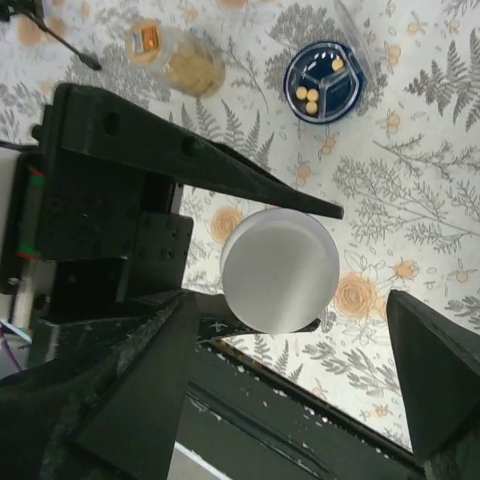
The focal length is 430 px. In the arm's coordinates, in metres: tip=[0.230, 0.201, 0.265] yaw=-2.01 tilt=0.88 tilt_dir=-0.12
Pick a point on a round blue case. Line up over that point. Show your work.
Round blue case: pixel (324, 58)
Spot straight below the gripper: (312, 288)
Gap right in the image ≈ -0.063 m (measured in the arm's xy plane; from this camera angle, the point appears right of the landing spot)
Gap up in the image ≈ 0.175 m
Image right, in the arm's axes = (cos(yaw), sin(yaw)) = (cos(-2.01), sin(-2.01)) = (-0.425, -0.905)
Image up, in the arm's axes = (-sin(yaw), cos(yaw)) = (0.905, -0.425)
Move = gap right * image right + gap up * image up = -0.063 * (-0.425, -0.905) + 0.175 * (0.905, -0.425) = (0.185, -0.017) m
Target = tip + move = (0.230, 0.201) + (0.185, -0.017) = (0.415, 0.184) m
Length of the move = sqrt(0.185^2 + (-0.017)^2) = 0.186 m
Already lined up (within 0.02 m)? 0.186 >= 0.02, so no
